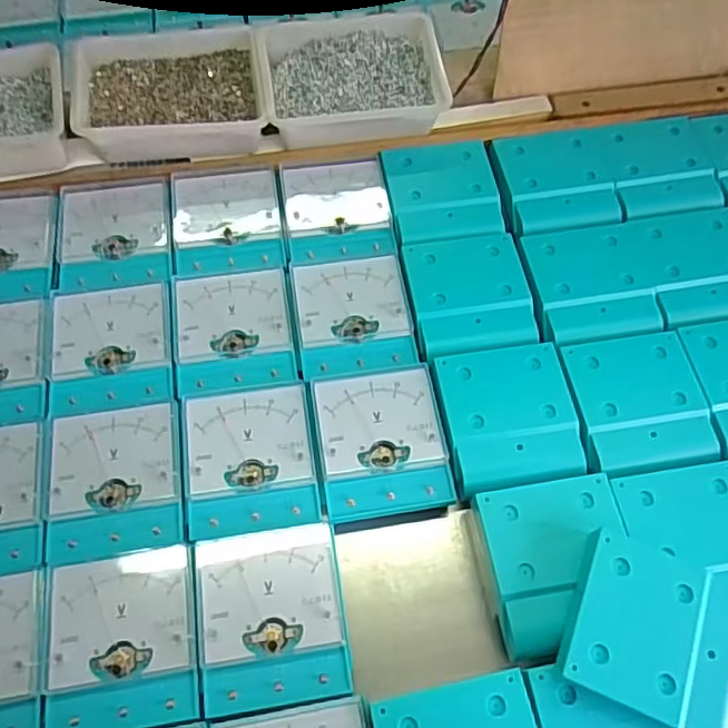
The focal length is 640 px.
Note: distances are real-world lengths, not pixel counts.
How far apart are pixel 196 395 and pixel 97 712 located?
227 millimetres

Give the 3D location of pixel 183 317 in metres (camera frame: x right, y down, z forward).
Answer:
(-0.153, -0.039, 0.544)

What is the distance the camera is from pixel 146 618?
44.1 centimetres

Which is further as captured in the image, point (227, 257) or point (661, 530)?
point (227, 257)

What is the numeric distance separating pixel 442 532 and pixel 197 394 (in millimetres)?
223

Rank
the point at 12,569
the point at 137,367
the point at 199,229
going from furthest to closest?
1. the point at 199,229
2. the point at 137,367
3. the point at 12,569

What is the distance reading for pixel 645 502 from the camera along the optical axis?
1.563ft

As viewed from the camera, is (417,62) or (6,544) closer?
(6,544)

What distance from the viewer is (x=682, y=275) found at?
565 millimetres

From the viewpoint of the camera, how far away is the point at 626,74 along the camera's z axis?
0.654 m

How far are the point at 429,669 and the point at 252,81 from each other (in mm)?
529

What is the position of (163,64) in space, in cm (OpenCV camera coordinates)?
(-19.4, -28.9, 61.9)

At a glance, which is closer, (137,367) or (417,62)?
(137,367)

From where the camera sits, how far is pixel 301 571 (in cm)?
45.6

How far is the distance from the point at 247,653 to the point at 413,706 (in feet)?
0.377

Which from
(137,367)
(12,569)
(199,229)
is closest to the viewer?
(12,569)

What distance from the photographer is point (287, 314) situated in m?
0.546

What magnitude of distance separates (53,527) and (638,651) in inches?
16.08

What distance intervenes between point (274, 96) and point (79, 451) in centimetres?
35.4

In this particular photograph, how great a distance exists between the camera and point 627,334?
1.790ft

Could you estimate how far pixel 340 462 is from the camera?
493mm

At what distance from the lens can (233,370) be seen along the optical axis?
0.529 meters

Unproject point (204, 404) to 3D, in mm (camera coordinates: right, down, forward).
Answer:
(-127, 32, 510)
